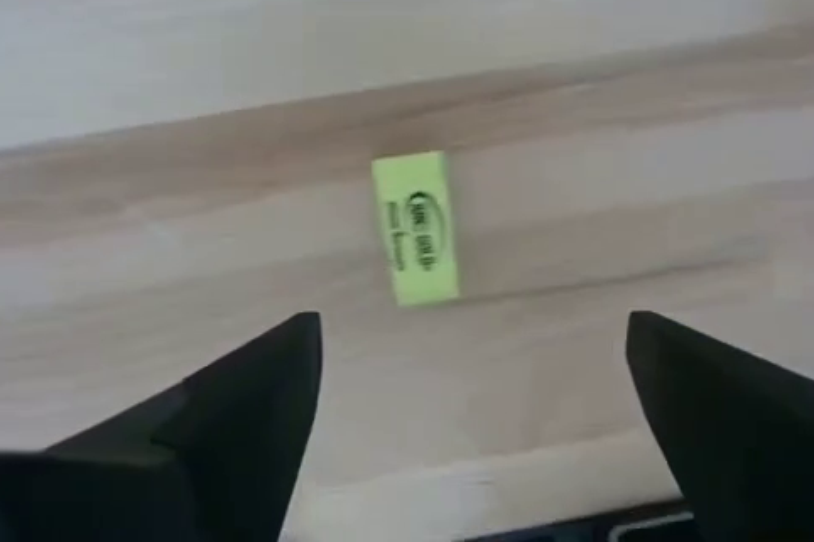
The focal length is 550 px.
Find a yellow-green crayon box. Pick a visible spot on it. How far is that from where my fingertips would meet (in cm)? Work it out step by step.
Where the fingertips would meet: pixel (479, 338), depth ≈ 11.0 cm
Yellow-green crayon box: pixel (411, 176), depth ≈ 15.1 cm
Forward = object depth - fingertip depth = 15.1 - 11.0 = 4.1 cm
Right of the fingertips ≈ -1.5 cm
Down from the fingertips ≈ -3.7 cm
Straight-line distance = sqrt(forward^2 + right^2 + down^2) = sqrt(4.1^2 + (-1.5)^2 + (-3.7)^2) = 5.7 cm
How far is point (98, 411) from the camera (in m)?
0.179
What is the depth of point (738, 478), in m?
0.075
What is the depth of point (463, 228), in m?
0.166
